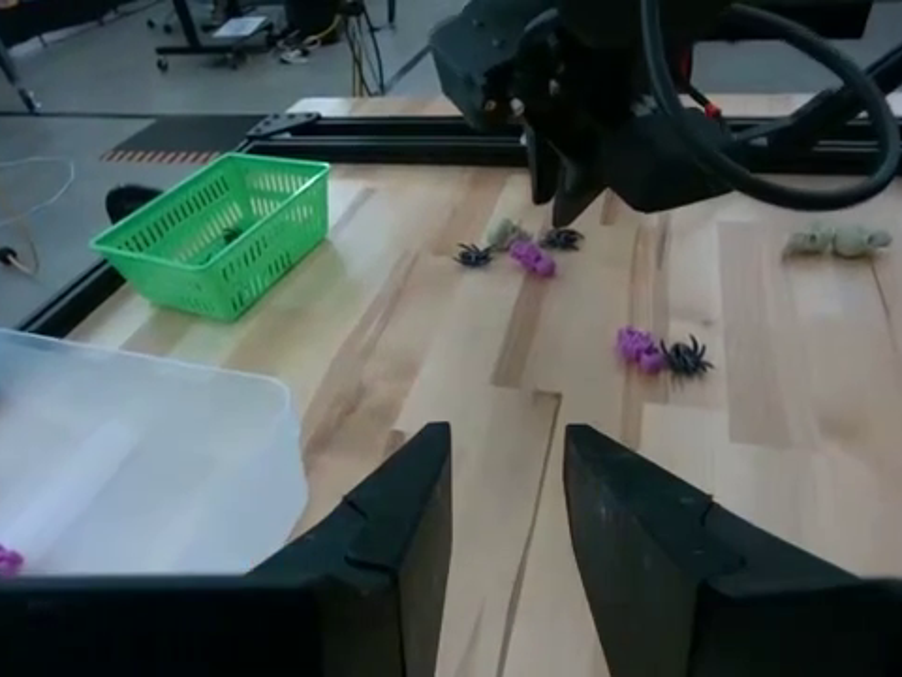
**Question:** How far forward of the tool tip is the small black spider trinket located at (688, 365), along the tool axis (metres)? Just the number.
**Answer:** 0.224

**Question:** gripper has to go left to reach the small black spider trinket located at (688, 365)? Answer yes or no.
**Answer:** No

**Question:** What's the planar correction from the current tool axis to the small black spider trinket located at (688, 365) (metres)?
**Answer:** right by 0.122, then down by 0.074

